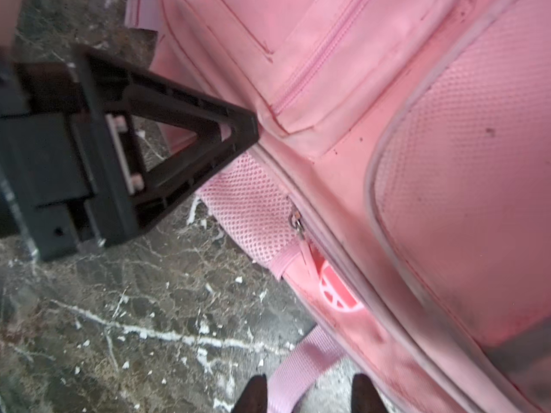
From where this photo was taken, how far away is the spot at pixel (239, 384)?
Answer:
8.6 inches
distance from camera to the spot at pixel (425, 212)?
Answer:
4.3 inches
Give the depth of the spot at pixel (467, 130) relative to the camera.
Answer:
4.0 inches
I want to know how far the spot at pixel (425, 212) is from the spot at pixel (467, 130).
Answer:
1.3 inches
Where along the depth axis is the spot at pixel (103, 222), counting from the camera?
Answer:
4.4 inches
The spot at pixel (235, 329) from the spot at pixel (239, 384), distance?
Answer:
1.6 inches
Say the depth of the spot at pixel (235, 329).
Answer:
8.8 inches
